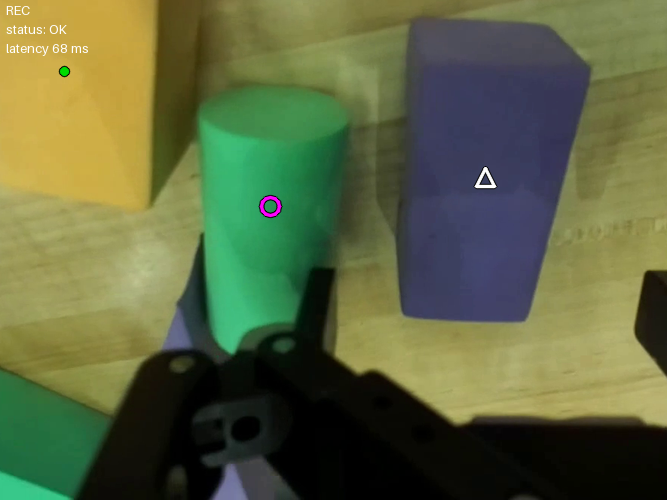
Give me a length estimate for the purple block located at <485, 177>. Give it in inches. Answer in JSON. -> {"estimate_in": 3}
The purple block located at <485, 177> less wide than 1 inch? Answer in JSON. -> {"estimate": false}
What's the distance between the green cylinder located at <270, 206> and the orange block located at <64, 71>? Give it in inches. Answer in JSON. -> {"estimate_in": 2}
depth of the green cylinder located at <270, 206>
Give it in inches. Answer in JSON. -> {"estimate_in": 5}
